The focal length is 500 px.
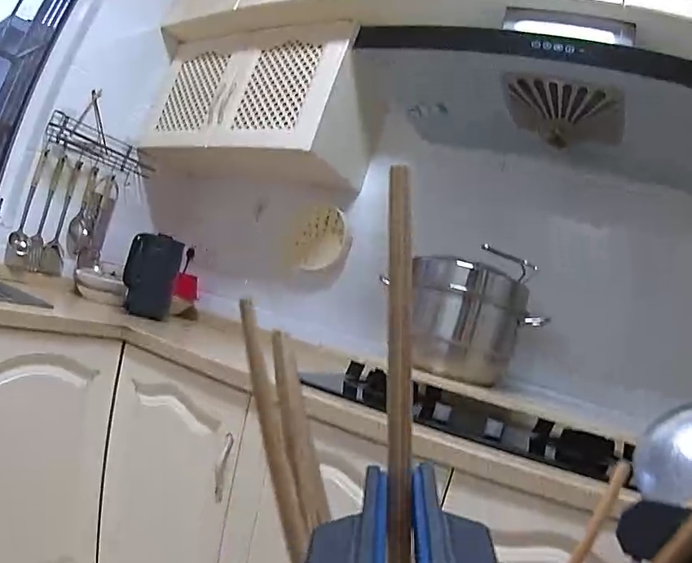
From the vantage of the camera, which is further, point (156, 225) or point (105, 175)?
point (156, 225)

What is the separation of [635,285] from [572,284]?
16.3cm

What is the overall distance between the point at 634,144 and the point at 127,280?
1315 millimetres

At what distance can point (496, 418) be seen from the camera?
2.614 feet

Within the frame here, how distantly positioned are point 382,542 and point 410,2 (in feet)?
4.21

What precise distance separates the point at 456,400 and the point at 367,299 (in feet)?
1.92

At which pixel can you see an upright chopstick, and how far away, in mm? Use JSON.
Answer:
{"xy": [399, 382], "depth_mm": 133}

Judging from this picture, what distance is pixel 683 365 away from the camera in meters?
1.00

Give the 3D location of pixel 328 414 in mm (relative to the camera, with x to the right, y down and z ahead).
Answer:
(-31, 217, 806)

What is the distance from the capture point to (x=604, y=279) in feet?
3.70

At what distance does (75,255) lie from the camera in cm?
144.5

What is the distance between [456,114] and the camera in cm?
123.1

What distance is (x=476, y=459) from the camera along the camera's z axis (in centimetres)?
68.4

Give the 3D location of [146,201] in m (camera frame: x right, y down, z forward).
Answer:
(-0.713, -0.299, 1.679)

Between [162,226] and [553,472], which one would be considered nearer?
[553,472]

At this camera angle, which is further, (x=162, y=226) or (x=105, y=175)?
(x=162, y=226)

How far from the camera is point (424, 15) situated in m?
1.15

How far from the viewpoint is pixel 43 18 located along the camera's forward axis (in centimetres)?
122.8
